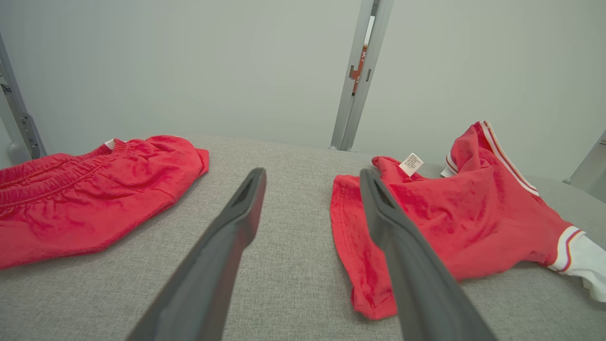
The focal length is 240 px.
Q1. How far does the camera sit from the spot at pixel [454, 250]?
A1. 26.2 cm

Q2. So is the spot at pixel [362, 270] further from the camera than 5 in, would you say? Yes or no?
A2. yes

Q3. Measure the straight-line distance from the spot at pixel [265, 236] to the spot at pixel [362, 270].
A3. 10.4 cm

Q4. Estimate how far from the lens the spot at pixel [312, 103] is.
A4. 72.5 cm

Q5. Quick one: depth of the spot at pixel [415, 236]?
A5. 7.1 cm

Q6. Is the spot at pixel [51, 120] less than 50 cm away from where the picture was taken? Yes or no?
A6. no

